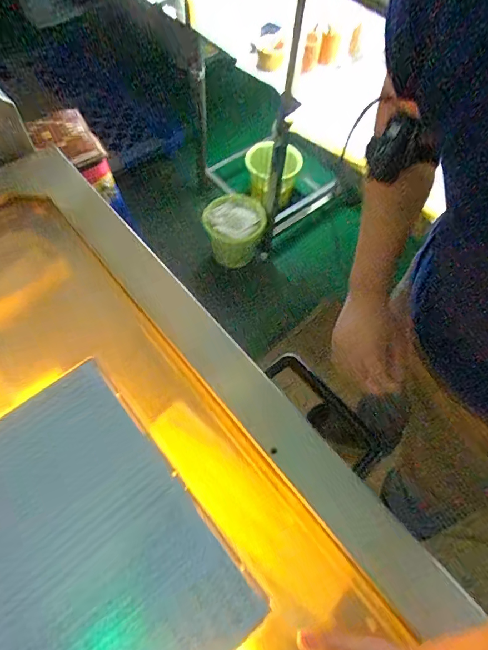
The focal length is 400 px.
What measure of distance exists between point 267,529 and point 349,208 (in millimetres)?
1774

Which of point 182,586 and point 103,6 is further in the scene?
point 103,6

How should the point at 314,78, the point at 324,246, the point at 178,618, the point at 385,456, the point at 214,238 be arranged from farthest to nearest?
1. the point at 324,246
2. the point at 214,238
3. the point at 314,78
4. the point at 385,456
5. the point at 178,618

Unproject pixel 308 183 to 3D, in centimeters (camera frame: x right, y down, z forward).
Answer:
(31.8, -69.8, 195.4)

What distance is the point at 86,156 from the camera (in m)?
1.48

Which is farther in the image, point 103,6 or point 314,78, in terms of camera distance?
point 103,6

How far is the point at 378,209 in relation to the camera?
509mm

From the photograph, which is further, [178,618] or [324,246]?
[324,246]

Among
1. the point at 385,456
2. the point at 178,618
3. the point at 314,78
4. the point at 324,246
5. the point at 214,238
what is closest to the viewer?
the point at 178,618

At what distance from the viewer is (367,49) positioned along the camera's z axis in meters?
1.35

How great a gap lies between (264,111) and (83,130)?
0.97 meters

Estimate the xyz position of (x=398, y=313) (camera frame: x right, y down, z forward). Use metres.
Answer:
(0.211, -0.016, 0.543)

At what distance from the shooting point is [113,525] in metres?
0.49

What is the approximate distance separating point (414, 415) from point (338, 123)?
1.25 m

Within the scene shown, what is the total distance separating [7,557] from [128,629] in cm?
16.8

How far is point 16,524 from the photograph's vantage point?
19.30 inches

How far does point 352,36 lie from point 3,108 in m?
1.10

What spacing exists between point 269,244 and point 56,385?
1476 millimetres

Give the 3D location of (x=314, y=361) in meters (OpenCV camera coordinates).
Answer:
(0.104, 0.053, 0.581)

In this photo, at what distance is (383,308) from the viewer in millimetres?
549

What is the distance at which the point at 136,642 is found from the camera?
43.6cm

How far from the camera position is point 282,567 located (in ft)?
1.90

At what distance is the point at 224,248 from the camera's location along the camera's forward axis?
1.76 meters
